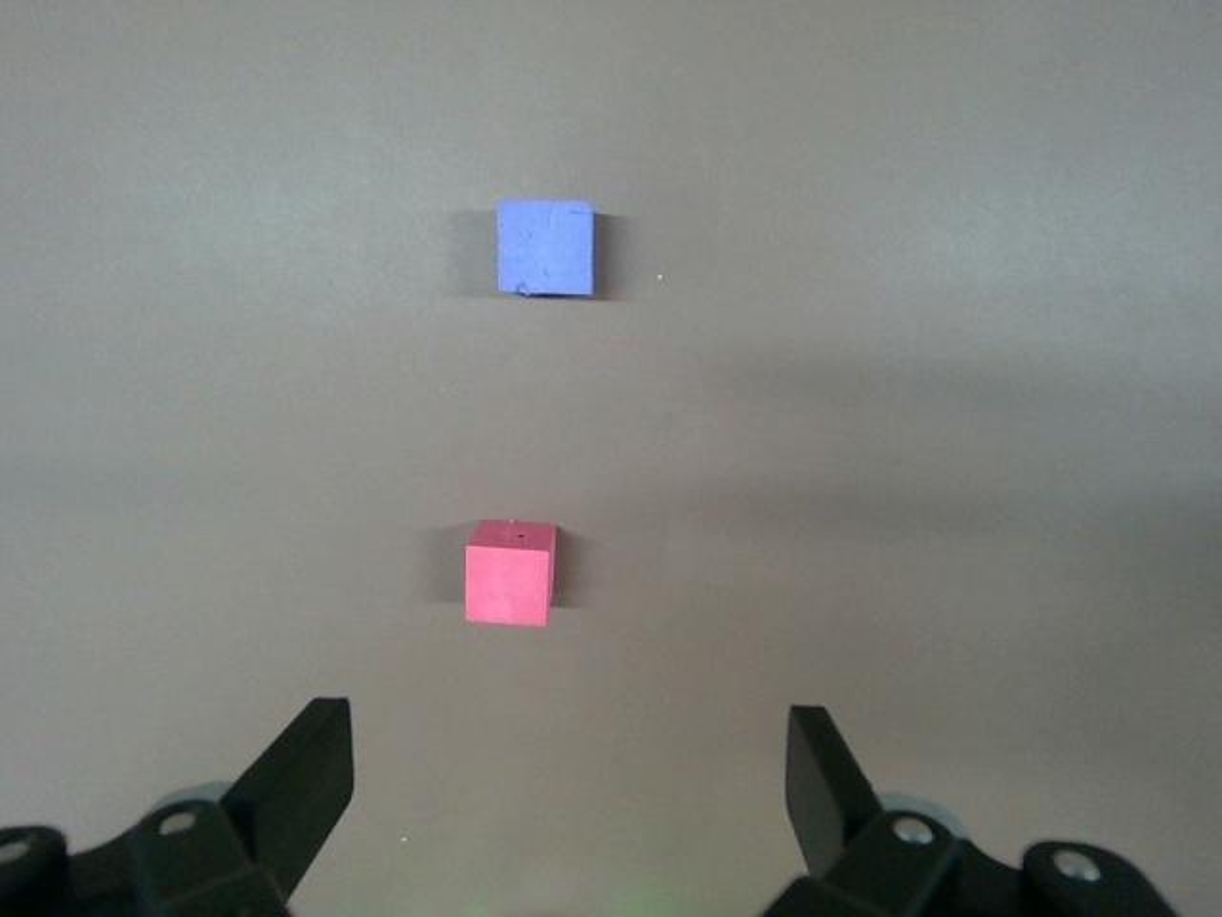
Question: Does a 0.1 m opening suffice to grasp the pinkish-red cube at (510, 572) across its width? Return a boolean.
Answer: True

Question: How far back from the lens is the pinkish-red cube at (510, 572)?
Answer: Around 0.535 m.

Question: I'd like the distance from the camera to the purple cube at (545, 249).
Answer: Around 0.485 m.

